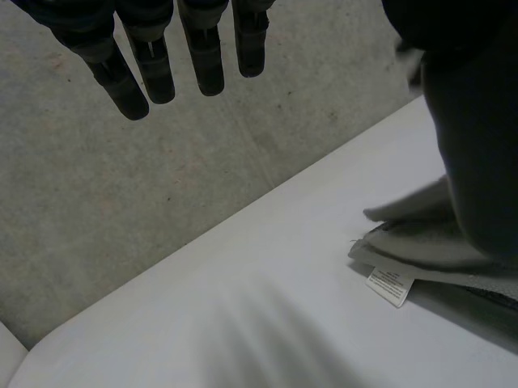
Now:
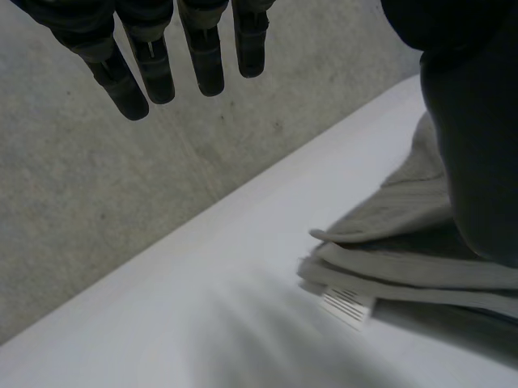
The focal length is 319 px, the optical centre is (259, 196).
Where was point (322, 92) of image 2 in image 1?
[377, 82]
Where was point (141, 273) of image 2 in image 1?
[206, 252]
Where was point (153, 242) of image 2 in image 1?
[212, 225]
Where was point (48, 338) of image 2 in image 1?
[126, 306]
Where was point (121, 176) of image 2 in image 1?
[186, 162]
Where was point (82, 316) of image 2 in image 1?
[156, 288]
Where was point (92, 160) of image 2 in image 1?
[161, 146]
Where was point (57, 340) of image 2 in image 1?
[136, 308]
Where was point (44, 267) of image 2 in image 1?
[117, 244]
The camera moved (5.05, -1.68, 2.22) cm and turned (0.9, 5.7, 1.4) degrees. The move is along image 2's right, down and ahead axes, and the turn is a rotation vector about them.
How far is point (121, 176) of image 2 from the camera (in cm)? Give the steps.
Same point in image 1: (186, 162)
Lens distortion: small
Without the rotation = (186, 162) rotated by (-0.9, -5.7, -1.4) degrees = (151, 168)
Disparity in x = 151 - 121 = 30 px
Pixels from centre = 151 - 259 = -108 px
Depth = (focal length · move right - pixels from centre · move ahead) / disparity = (319 · 5.05 - (-108) · 2.22) / 30 = (1610.95 - (-239.76)) / 30 = 1850.71 / 30 = 61.7 cm
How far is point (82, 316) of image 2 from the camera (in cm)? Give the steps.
Same point in image 1: (156, 288)
Lens distortion: small
Without the rotation = (156, 288) rotated by (-0.9, -5.7, -1.4) degrees = (122, 300)
Disparity in x = 122 - 82 = 40 px
Pixels from centre = 122 - 259 = -137 px
Depth = (focal length · move right - pixels from centre · move ahead) / disparity = (319 · 5.05 - (-137) · 2.22) / 40 = (1610.95 - (-304.14)) / 40 = 1915.09 / 40 = 47.9 cm
